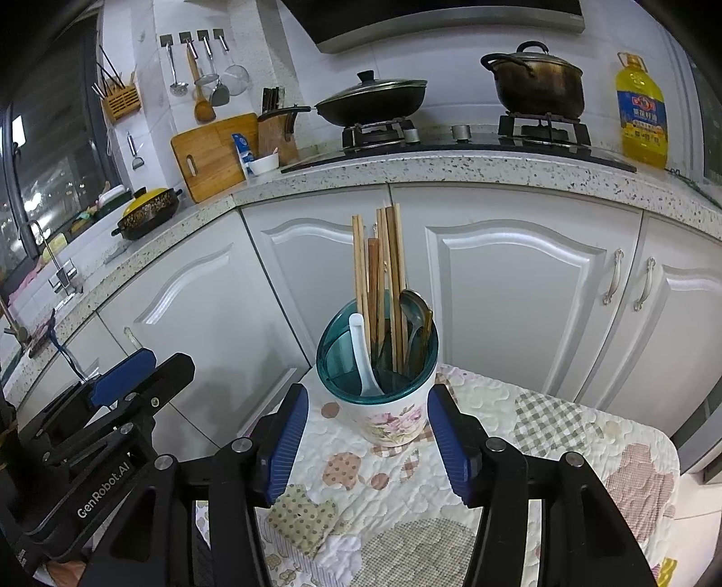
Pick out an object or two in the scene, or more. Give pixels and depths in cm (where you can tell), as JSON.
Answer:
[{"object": "cutting board", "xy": [210, 154], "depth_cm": 75.2}, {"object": "white floral utensil holder", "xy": [389, 413], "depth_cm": 23.8}, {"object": "wok", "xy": [372, 97], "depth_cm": 50.3}, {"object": "quilted table", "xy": [564, 434], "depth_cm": 24.7}, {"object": "speckled counter", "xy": [451, 170], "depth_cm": 35.1}, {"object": "oil bottle", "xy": [643, 113]}]

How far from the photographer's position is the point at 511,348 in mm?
534

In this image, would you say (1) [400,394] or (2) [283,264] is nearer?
(1) [400,394]

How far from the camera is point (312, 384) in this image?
40.8 cm

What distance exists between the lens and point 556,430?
25.5cm

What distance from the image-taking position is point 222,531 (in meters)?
0.045

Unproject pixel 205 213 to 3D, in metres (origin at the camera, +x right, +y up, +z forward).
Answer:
(-0.384, 0.261, 0.562)

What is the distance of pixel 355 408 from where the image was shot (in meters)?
0.239

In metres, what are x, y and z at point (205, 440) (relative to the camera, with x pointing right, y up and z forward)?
(-0.475, -0.357, 0.679)

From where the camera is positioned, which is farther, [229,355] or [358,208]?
[229,355]

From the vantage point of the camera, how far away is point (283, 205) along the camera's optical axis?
0.584m

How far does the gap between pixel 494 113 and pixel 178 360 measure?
3.282ft

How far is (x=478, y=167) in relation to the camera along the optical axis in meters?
0.328

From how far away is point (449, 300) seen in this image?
54.4cm

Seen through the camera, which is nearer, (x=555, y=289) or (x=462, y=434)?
(x=462, y=434)

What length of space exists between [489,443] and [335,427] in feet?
0.953

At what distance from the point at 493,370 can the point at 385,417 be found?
462 millimetres

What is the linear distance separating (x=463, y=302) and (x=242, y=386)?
67.8cm
